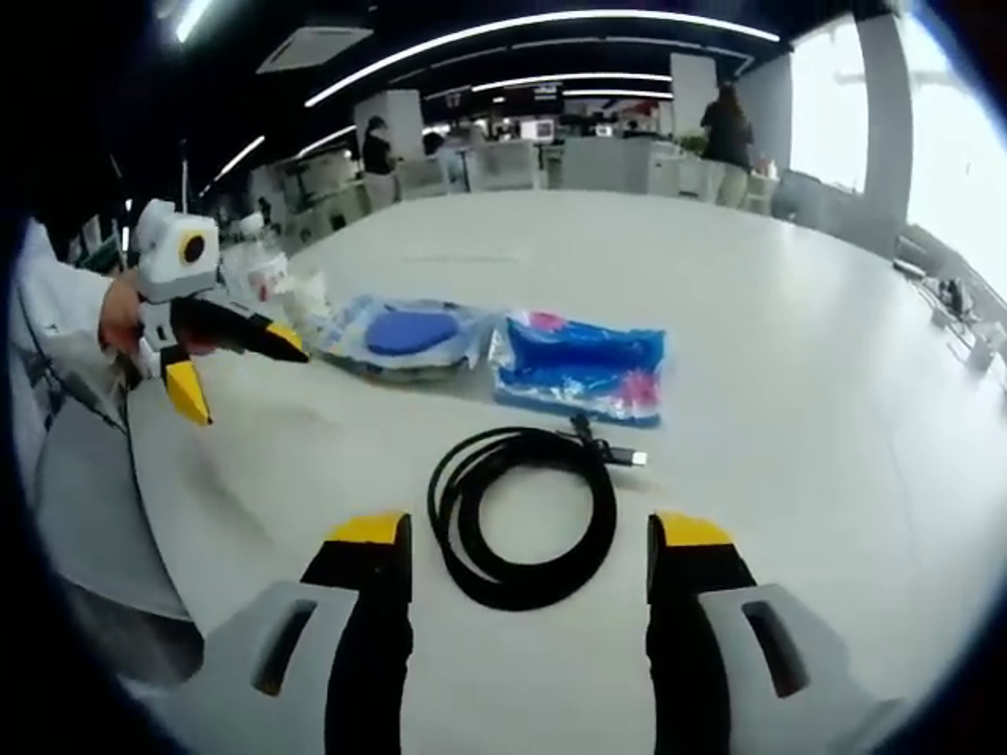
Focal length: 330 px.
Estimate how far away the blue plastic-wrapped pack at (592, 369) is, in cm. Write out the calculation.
Physical span ≈ 13.3 cm
Edge pixels: (490, 354), (660, 379)
Apparent span = √((660 − 490)² + (379 − 354)²) = 172 px
Distance from the camera = focal length × physical span ÷ apparent span = 330 × 13.3 ÷ 172 = 25.5 cm
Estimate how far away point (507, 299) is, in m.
0.382
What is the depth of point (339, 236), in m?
0.842
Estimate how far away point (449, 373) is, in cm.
26.4
